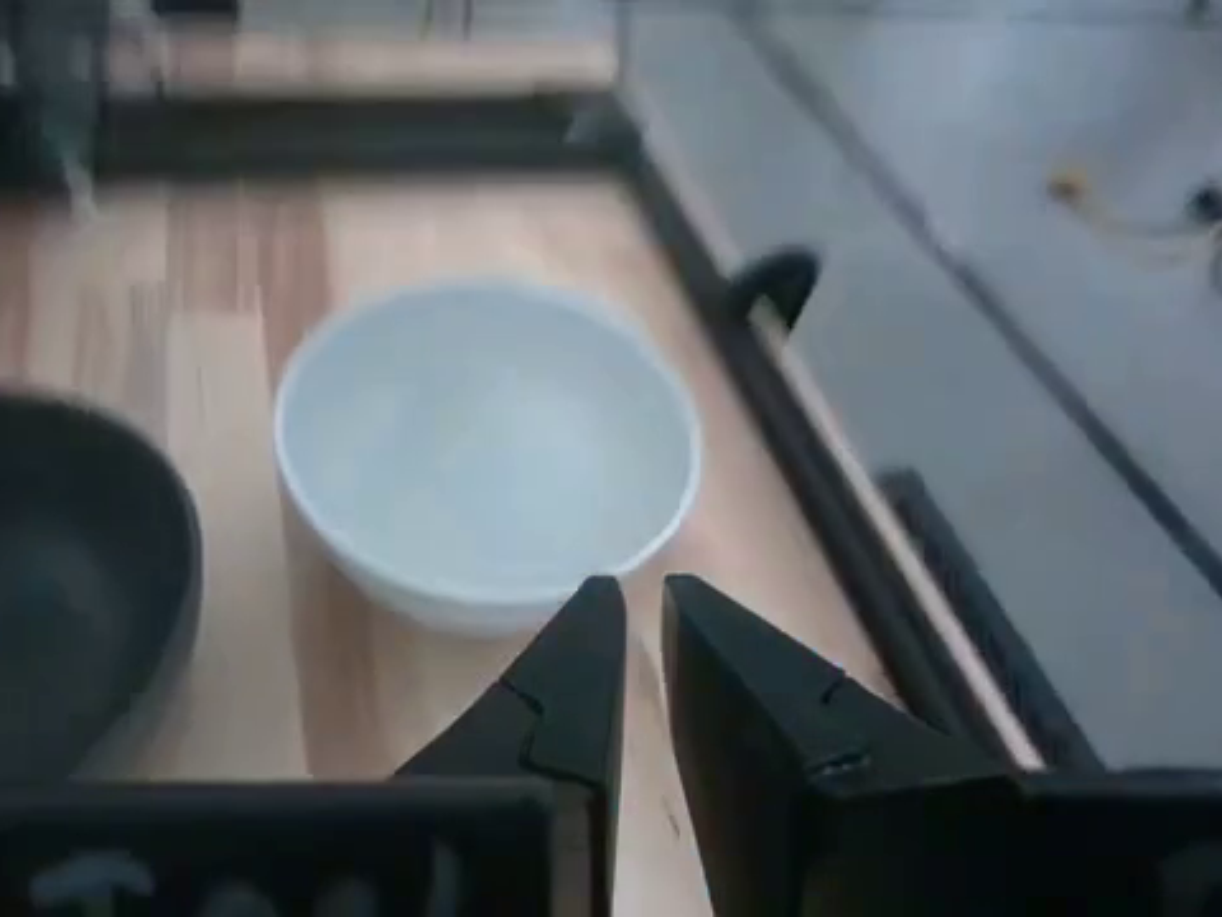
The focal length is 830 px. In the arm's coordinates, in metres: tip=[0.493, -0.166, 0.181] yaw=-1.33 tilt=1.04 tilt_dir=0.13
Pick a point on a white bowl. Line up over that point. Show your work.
White bowl: pixel (490, 454)
Where the gripper would land: (472, 901)
Error right in the picture ≈ -0.005 m (measured parallel to the ground, though from here the point appears right of the landing spot)
Error up in the picture ≈ 0.179 m
Picture right, in the arm's axes = (cos(yaw), sin(yaw)) = (cos(-1.33), sin(-1.33)) = (0.238, -0.971)
Picture up, in the arm's axes = (-sin(yaw), cos(yaw)) = (0.971, 0.238)
Move = error right × picture right + error up × picture up = -0.005 × (0.238, -0.971) + 0.179 × (0.971, 0.238) = (0.173, 0.047) m
New position = tip + move = (0.493, -0.166) + (0.173, 0.047) = (0.666, -0.119) m
Length of the move = √(0.173² + 0.047²) = 0.179 m
Lined up before the move (within 0.02 m)? 0.179 ≥ 0.02, so no
